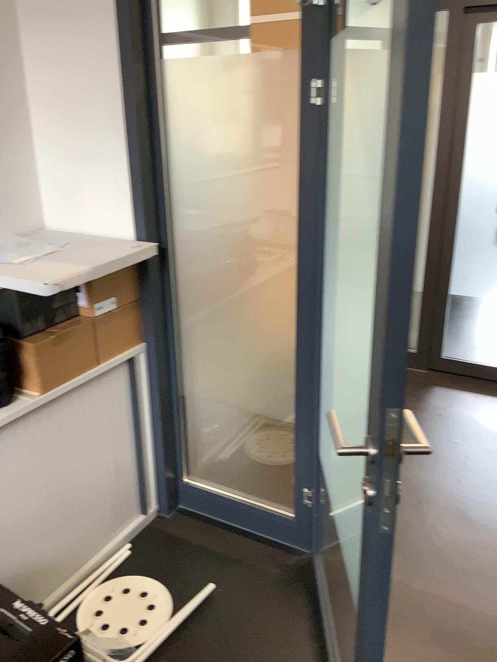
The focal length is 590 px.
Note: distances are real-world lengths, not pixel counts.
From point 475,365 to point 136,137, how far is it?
251cm

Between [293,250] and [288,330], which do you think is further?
[288,330]

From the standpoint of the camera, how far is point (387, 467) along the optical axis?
1019 millimetres

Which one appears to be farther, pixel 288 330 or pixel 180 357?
pixel 180 357

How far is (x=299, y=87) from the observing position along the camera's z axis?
5.51 ft

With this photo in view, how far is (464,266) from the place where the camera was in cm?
349

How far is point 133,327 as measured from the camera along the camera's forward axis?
84.4 inches

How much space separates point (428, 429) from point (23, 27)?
2524mm

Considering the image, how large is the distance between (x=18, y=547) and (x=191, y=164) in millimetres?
1364

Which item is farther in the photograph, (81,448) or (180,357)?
(180,357)

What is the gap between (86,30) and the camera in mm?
1896

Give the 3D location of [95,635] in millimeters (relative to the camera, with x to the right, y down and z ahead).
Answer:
(-486, 967, 1860)

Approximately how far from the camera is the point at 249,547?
89.2 inches

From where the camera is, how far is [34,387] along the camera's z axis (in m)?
1.79

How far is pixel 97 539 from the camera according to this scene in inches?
86.0

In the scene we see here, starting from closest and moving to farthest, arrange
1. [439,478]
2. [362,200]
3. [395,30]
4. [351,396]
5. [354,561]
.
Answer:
[395,30] → [351,396] → [354,561] → [362,200] → [439,478]

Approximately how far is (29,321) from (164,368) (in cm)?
62

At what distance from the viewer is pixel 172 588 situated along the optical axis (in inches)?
81.1

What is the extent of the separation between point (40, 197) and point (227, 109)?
829 millimetres

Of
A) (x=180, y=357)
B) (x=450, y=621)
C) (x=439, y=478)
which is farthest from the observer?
(x=439, y=478)

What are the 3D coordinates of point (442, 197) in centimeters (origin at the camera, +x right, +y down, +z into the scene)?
(113, -77, 341)

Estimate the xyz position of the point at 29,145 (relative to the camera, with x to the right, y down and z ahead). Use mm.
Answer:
(-807, -682, 2145)

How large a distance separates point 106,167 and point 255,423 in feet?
5.27
